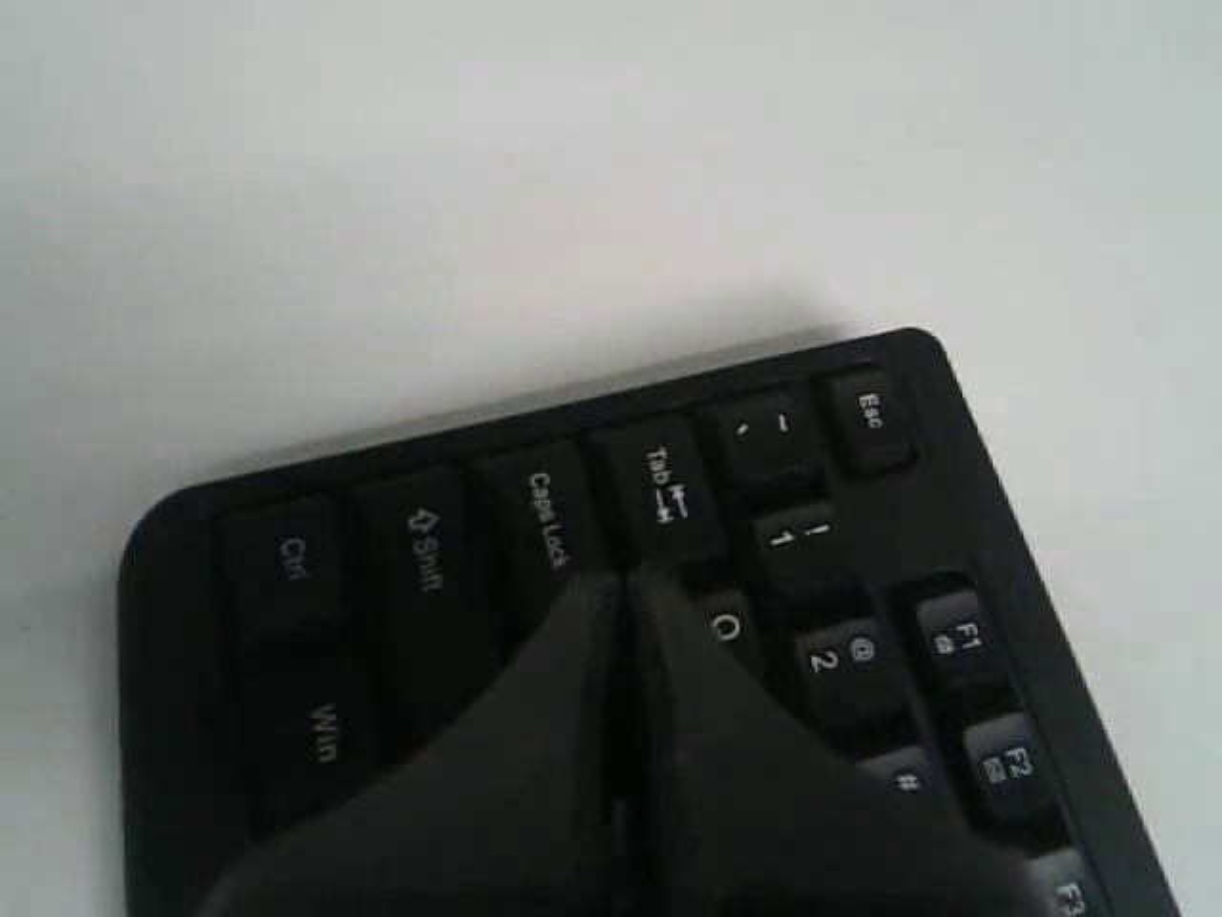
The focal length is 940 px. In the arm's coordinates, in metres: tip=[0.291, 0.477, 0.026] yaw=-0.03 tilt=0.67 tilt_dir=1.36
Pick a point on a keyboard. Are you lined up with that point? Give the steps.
Keyboard: pixel (478, 533)
Going straight down, the gripper lands at: (583, 689)
Offset right in the image ≈ -0.020 m
Offset up in the image ≈ 0.022 m
Image right, in the arm's axes = (cos(yaw), sin(yaw)) = (cos(-0.03), sin(-0.03)) = (1.000, -0.030)
Image up, in the arm's axes = (-sin(yaw), cos(yaw)) = (0.030, 1.000)
Move = offset right · image right + offset up · image up = -0.020 · (1.000, -0.030) + 0.022 · (0.030, 1.000) = (-0.019, 0.023) m
Goal = tip + move = (0.291, 0.477) + (-0.019, 0.023) = (0.272, 0.500) m
Distance to move = √((-0.019)² + 0.023²) = 0.030 m
Lined up (within 0.02 m)? 0.030 ≥ 0.02, so no
